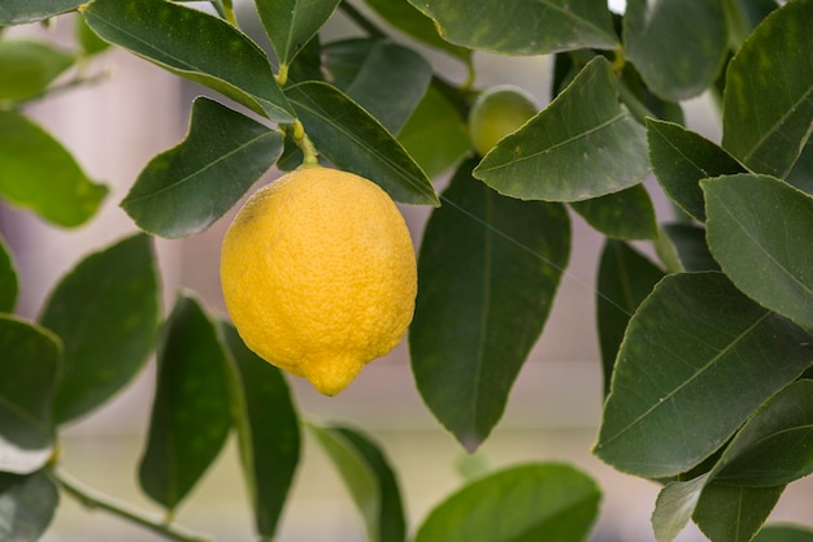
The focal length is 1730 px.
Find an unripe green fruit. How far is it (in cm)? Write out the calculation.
Location: (499, 115)
Opposite edges: (472, 141), (525, 91)
Size in the image = √((525 - 472)² + (141 - 91)²) = 73 px
Actual size ≈ 3.0 cm
Distance = focal length × actual size / size in the image = 1730 × 3.0 / 73 = 71.1 cm
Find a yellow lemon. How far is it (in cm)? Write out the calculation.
Location: (320, 274)
Opposite edges: (307, 168), (333, 394)
Size in the image = √((333 - 307)² + (394 - 168)²) = 227 px
Actual size ≈ 7.6 cm
Distance = focal length × actual size / size in the image = 1730 × 7.6 / 227 = 57.9 cm
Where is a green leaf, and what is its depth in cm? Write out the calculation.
Location: (482, 300)
Opposite edges: (453, 433), (503, 199)
Size in the image = √((503 - 453)² + (433 - 199)²) = 239 px
Actual size ≈ 9.9 cm
Distance = focal length × actual size / size in the image = 1730 × 9.9 / 239 = 71.7 cm
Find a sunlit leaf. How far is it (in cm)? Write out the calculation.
Location: (572, 146)
Opposite edges: (488, 185), (630, 116)
Size in the image = √((630 - 488)² + (185 - 116)²) = 158 px
Actual size ≈ 5.4 cm
Distance = focal length × actual size / size in the image = 1730 × 5.4 / 158 = 59.1 cm
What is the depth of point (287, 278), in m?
0.576
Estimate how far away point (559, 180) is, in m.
0.589
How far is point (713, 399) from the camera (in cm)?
57.5
